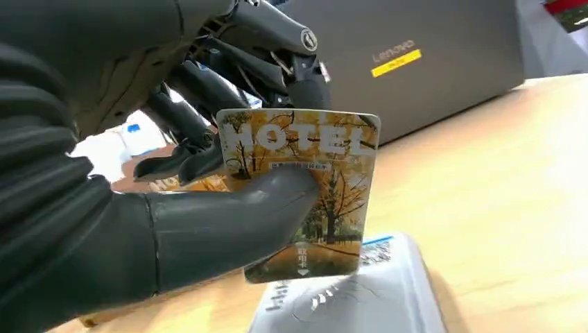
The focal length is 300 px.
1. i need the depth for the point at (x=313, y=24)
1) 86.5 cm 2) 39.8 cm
2
